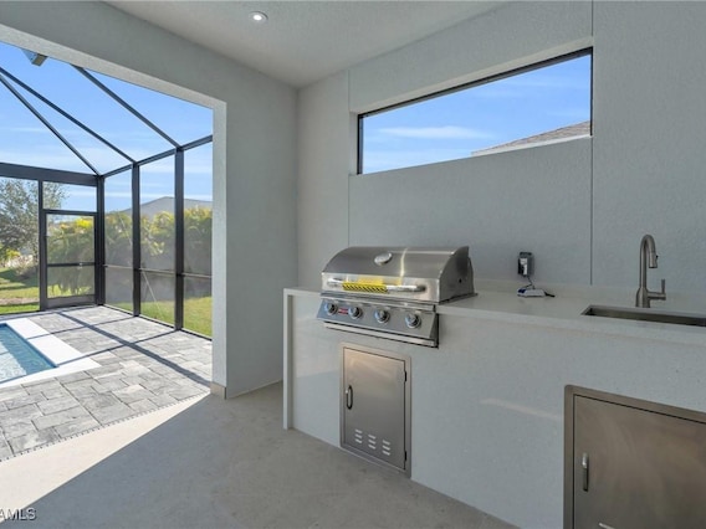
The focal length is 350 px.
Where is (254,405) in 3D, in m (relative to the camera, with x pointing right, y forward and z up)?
(-0.85, 3.02, -1.20)

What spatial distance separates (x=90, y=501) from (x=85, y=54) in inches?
105

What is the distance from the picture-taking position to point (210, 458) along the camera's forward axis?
220 centimetres

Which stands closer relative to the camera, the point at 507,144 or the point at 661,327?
the point at 661,327

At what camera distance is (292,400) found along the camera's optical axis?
2.62 m

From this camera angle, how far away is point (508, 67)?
2.50m

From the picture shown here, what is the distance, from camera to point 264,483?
1984 millimetres

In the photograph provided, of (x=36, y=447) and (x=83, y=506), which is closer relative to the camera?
(x=83, y=506)

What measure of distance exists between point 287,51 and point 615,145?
2.51 meters

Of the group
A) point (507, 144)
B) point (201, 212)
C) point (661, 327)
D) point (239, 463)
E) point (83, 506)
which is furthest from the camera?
point (201, 212)

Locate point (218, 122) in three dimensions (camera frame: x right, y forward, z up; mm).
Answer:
(-1225, 3194, 1291)

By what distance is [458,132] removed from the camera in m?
2.76

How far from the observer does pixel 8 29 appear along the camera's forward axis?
199 cm

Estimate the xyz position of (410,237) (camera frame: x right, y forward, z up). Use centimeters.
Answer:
(47, 292, 22)

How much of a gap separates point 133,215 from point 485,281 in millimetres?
6426

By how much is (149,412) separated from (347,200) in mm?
2435

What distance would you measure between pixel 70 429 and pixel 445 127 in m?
3.60

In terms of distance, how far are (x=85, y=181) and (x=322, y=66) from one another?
6806mm

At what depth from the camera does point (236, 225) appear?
127 inches

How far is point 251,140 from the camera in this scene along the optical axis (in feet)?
10.9

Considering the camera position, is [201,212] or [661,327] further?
[201,212]

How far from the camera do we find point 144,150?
5.74 m

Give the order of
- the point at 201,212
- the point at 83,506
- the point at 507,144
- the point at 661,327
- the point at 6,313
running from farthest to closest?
the point at 6,313
the point at 201,212
the point at 507,144
the point at 83,506
the point at 661,327
